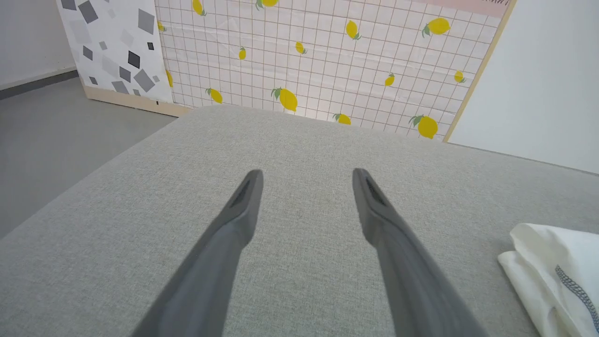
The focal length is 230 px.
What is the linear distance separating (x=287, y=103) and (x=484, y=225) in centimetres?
86.2

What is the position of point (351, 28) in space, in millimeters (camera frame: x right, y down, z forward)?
(189, -469, 807)

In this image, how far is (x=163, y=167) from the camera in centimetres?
31.4

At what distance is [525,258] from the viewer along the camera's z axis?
208 mm

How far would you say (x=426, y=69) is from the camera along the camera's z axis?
827mm

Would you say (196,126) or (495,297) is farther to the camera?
(196,126)

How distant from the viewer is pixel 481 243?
0.242m

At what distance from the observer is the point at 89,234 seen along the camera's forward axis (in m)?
0.220

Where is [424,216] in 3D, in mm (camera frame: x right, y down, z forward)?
(150, 66, 269)

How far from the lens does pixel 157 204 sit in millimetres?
258

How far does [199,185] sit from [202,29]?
0.877 metres

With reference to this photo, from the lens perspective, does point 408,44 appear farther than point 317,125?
Yes

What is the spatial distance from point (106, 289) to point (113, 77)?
4.303 feet

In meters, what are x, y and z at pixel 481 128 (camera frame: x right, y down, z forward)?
(0.865, -0.155, 1.055)

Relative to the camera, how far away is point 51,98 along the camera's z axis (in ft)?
4.116

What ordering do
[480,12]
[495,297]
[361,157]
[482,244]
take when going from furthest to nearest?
1. [480,12]
2. [361,157]
3. [482,244]
4. [495,297]

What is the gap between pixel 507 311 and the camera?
187 mm

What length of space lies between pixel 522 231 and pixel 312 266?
21.5 centimetres

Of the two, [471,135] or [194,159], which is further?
[471,135]

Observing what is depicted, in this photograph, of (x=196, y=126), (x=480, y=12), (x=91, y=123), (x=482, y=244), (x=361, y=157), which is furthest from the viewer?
(x=91, y=123)

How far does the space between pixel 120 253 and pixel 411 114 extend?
0.990 metres

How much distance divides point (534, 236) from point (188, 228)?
1.124 ft

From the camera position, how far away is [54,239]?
8.37 inches
